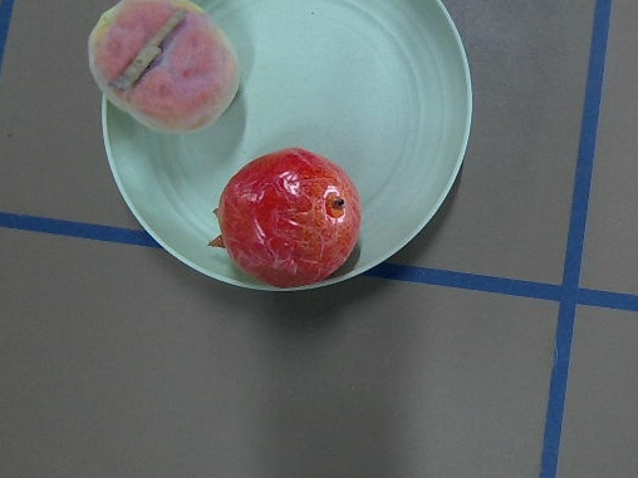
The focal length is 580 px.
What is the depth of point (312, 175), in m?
0.31
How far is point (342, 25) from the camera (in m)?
0.39
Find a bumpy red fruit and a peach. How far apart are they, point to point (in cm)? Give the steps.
Bumpy red fruit: pixel (290, 216), depth ≈ 30.6 cm
Peach: pixel (165, 59), depth ≈ 31.9 cm
Difference in the image plane ≈ 11.3 cm
Depth difference = 31.9 - 30.6 = 1.3 cm
Distance = √(difference in the image plane² + depth difference²) = √(11.3² + 1.3²) = 11.4 cm
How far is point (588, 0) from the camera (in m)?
0.39
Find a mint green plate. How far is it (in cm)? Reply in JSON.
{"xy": [361, 64], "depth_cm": 38.4}
